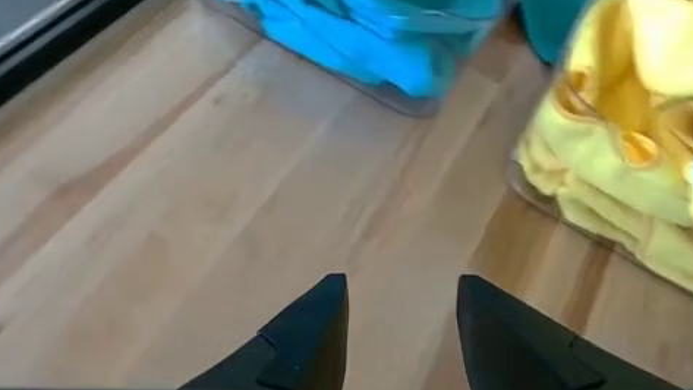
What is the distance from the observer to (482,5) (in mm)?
327

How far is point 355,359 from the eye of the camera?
10.86 inches

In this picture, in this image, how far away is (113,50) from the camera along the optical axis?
0.364 m

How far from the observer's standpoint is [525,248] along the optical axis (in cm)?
32.6

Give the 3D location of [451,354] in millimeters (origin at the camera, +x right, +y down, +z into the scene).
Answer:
(65, 98, 284)

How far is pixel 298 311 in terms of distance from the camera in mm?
83

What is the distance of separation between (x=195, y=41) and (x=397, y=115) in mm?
167

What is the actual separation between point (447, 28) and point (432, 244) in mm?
143

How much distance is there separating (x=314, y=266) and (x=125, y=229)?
0.119 metres

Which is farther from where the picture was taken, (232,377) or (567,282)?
(567,282)

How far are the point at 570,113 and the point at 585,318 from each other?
137 mm

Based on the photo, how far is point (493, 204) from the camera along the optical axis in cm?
34.1

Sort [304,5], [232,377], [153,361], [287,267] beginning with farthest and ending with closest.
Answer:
[304,5] → [287,267] → [153,361] → [232,377]

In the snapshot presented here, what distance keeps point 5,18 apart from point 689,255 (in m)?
1.749

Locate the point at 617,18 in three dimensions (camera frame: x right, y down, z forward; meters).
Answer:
(0.165, -0.108, 0.286)

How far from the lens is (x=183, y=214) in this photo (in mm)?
308

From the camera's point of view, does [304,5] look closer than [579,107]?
No

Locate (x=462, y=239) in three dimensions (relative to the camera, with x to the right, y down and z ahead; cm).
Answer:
(8.0, 3.1, 32.3)

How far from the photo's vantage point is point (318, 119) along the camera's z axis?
1.174 feet

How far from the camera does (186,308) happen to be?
27.9 centimetres

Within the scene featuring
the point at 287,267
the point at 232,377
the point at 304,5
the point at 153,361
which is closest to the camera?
the point at 232,377

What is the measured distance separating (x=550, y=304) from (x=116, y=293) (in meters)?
0.272

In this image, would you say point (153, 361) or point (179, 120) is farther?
point (179, 120)
